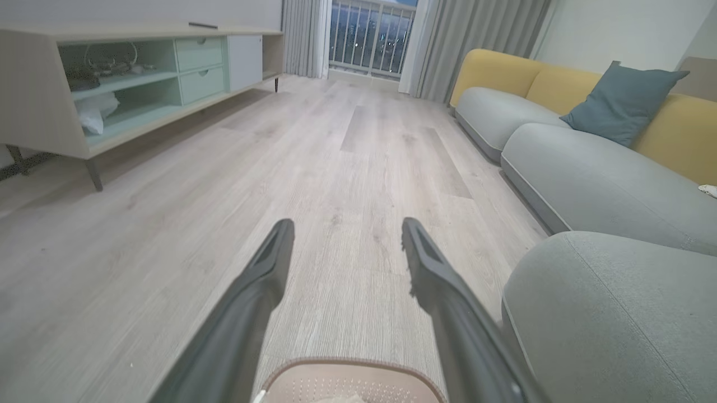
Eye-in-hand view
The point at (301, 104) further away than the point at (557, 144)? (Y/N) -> Y
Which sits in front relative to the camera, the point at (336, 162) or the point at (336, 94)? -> the point at (336, 162)
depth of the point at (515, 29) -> 10 feet
